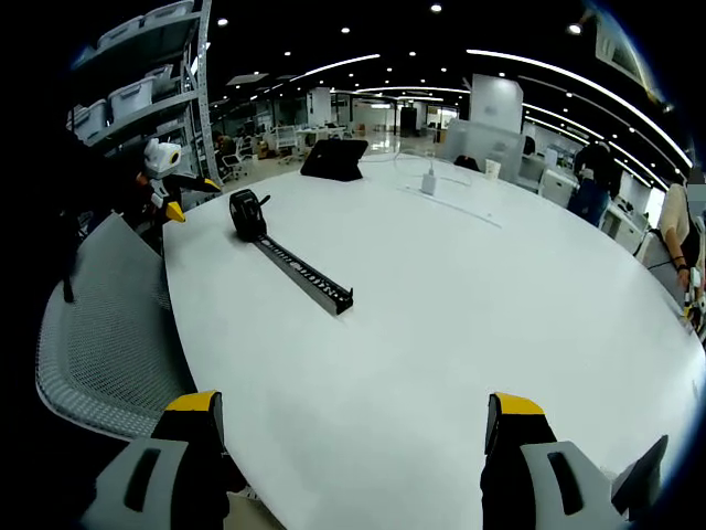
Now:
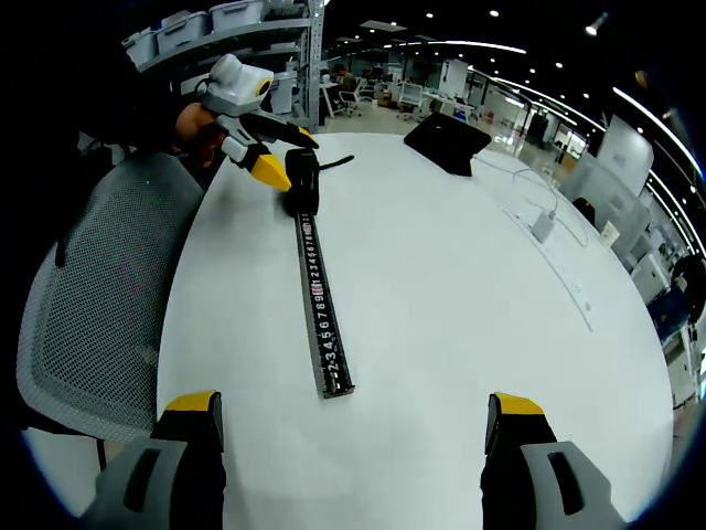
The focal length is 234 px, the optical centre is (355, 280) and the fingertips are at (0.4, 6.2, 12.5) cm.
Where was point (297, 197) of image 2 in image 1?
[249, 226]
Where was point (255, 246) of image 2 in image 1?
[226, 270]
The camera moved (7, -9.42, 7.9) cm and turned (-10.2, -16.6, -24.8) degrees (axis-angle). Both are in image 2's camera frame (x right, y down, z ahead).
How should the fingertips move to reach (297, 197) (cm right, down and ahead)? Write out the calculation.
Match in image 1: (249, 226)
Lens distortion: too large to triangulate
Depth ≈ 29.6 cm
Right of the camera ≈ -7.9 cm
Down from the camera ≈ -11.3 cm
Offset = (right, down, depth) - fingertips = (-7.9, -11.3, 29.6) - (0.4, 6.2, 12.5) = (-8.3, -17.5, 17.1) cm
Between the fingers? no
